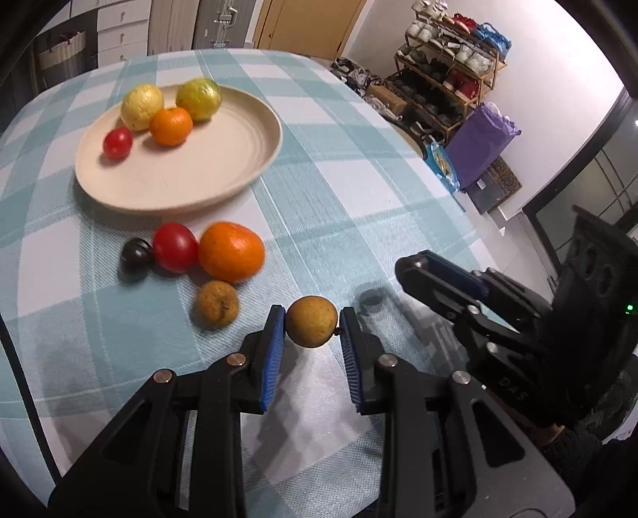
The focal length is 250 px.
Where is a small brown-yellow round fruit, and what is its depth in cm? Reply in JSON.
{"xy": [312, 327], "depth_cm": 10.9}
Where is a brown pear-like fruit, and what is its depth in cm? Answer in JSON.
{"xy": [217, 305], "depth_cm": 11.8}
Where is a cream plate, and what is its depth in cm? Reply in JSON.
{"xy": [223, 159], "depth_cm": 19.7}
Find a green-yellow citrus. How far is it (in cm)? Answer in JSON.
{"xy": [199, 99], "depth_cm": 18.1}
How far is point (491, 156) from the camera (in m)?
1.07
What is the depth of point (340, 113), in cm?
32.3
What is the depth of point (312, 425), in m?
0.12
